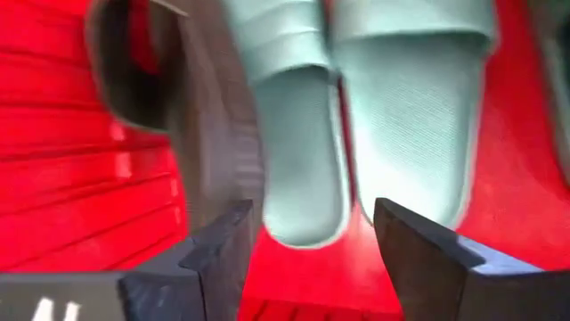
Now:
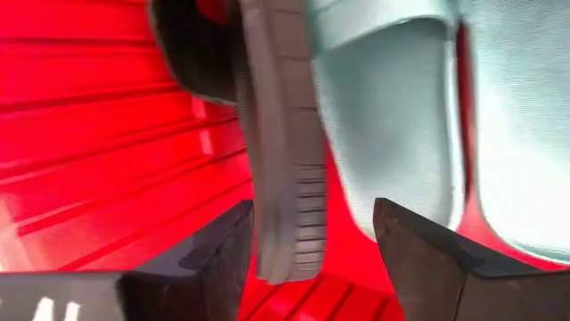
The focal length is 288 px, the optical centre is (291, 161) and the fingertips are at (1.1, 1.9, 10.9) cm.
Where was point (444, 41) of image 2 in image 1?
[327, 85]
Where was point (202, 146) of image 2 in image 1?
[117, 167]
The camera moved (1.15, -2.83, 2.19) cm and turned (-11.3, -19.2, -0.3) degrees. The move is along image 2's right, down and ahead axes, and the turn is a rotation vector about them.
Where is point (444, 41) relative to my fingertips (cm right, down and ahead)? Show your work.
Match in image 1: (327, 85)
Lens distortion: small
With the camera's turn undone = (327, 85) rotated by (11.3, 19.2, 0.3) degrees = (442, 7)
Disparity in y = 7 - 41 = -34 px
Pixels from centre = 7 - 161 = -154 px
Depth = (focal length · move down - pixels from centre · move ahead) / disparity = (288 · (-2.83) - (-154) · 2.19) / (-34) = (-815.04 - (-337.26)) / (-34) = -477.78 / (-34) = 14.1 cm
Right of the camera = (x - centre x) · depth / focal length = (444 - 291) · 14.1 / 288 = 7.5 cm
Down from the camera = (y - centre y) · depth / focal length = (41 - 161) · 14.1 / 288 = -5.9 cm
Offset = (right, down, depth) - fingertips = (7.5, -5.9, 14.1) - (1.1, 1.9, 10.9) = (6.4, -7.8, 3.2) cm
Between the fingers? no
